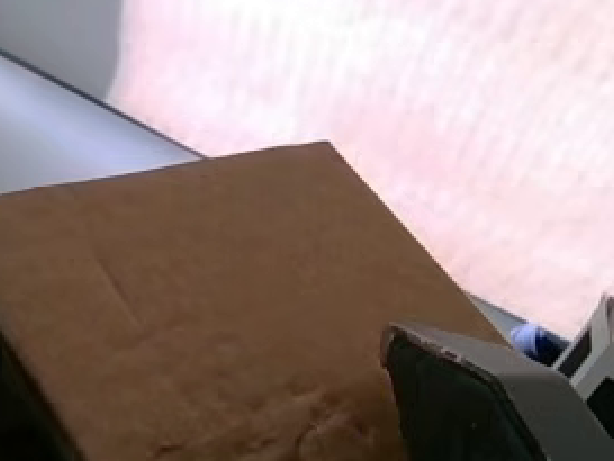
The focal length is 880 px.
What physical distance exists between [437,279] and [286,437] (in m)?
0.046

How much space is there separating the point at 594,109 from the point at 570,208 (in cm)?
11.3

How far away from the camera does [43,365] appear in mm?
98

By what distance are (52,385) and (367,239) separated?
0.059 meters

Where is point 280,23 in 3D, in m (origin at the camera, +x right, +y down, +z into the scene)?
(-0.030, -0.216, 0.953)

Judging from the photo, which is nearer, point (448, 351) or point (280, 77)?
point (448, 351)

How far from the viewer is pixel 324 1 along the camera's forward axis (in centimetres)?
91.4

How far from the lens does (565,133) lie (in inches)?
35.41

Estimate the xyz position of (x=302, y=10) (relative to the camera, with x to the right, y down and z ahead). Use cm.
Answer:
(-0.7, -22.4, 93.1)

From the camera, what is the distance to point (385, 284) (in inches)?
5.18

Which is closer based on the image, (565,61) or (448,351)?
(448,351)

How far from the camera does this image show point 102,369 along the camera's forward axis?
0.100 m

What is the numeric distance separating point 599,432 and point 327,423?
34 mm

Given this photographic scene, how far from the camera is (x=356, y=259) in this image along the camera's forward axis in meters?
0.134

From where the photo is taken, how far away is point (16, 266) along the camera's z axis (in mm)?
107

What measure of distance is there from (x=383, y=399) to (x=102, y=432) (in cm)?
3.6

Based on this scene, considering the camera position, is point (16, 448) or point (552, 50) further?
point (552, 50)

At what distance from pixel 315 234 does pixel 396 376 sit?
0.033 metres

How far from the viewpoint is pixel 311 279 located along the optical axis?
0.412ft

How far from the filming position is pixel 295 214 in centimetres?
13.7

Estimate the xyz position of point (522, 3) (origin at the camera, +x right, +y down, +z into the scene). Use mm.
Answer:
(188, -200, 841)
